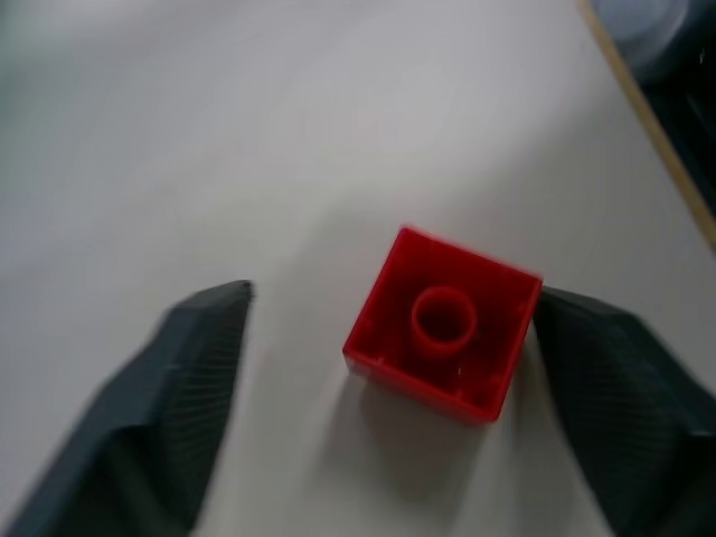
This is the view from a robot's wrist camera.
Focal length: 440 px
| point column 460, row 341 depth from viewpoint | 8.9 cm. |
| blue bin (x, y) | Not visible. |
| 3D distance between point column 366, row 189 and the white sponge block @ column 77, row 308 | Can't see any white sponge block. |
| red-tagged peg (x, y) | Not found. |
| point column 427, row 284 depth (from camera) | 10.0 cm. |
